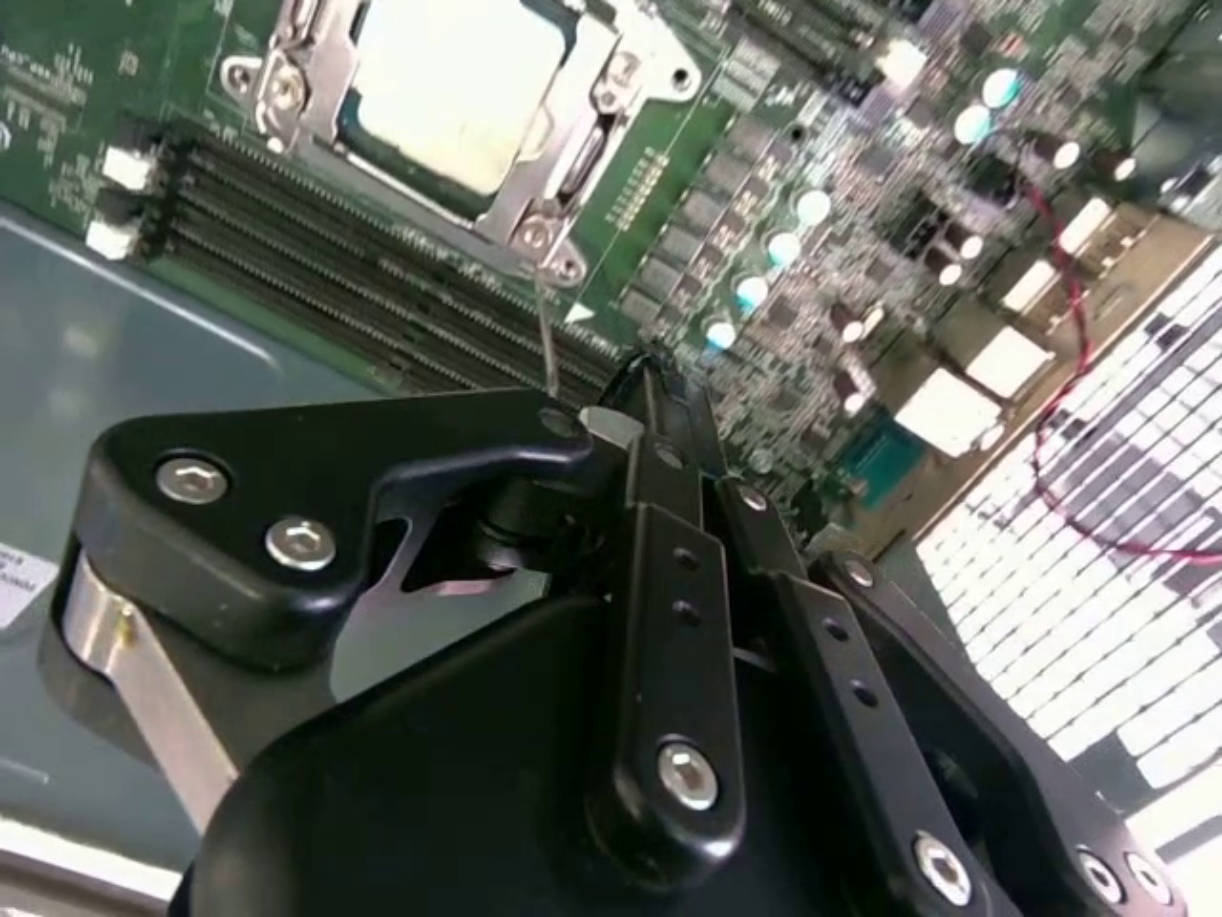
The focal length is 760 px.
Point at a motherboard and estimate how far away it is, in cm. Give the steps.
Pixel: (812, 199)
Edge pixels: (136, 265), (1116, 265)
Size in pixels = 1116 - 136 = 980 px
Actual size: about 26.0 cm
Distance = focal length * actual size / size in pixels = 760 * 26.0 / 980 = 20.2 cm
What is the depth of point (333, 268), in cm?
21.0
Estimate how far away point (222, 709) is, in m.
0.068
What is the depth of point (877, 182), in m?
0.197
